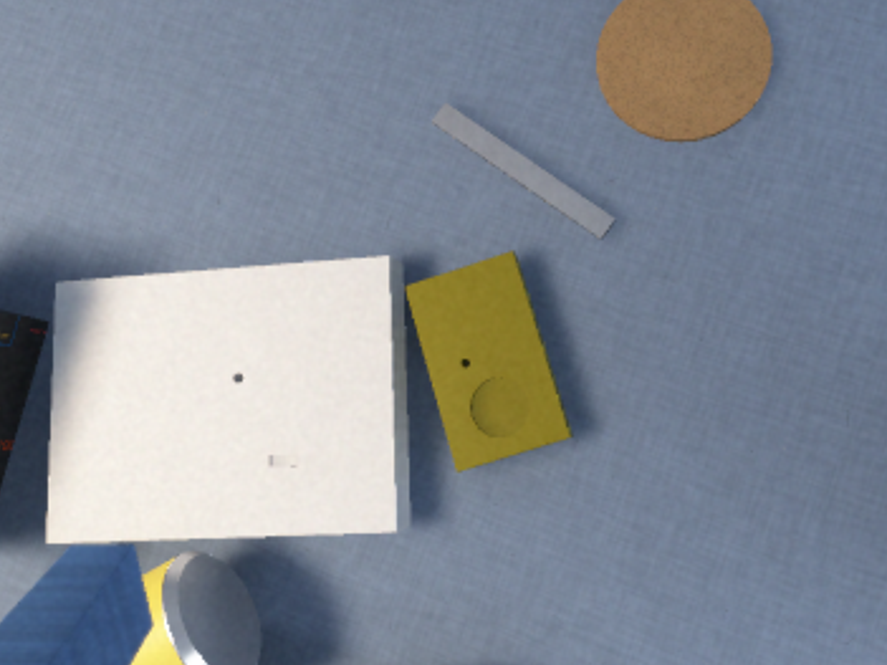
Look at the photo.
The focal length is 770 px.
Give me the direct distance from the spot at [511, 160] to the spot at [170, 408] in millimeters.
208

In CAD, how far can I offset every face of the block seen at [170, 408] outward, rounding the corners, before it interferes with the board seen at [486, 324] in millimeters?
5

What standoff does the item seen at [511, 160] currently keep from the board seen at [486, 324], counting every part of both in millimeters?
31

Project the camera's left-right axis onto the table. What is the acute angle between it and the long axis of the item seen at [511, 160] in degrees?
38

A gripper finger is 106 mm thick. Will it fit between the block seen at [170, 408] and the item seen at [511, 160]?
no

